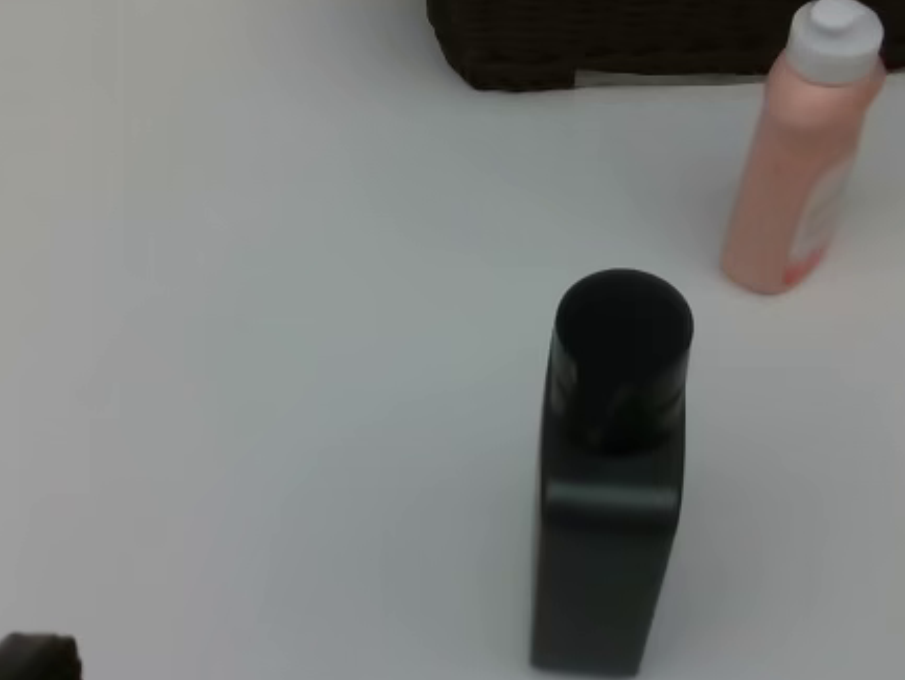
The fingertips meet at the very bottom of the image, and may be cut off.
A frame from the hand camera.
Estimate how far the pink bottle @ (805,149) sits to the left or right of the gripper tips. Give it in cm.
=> 10.7 to the right
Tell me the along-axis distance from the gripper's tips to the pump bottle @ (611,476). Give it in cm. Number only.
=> 15.7
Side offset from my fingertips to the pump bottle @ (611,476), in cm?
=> 3.2 to the right
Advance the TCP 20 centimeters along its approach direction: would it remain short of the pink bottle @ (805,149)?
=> yes
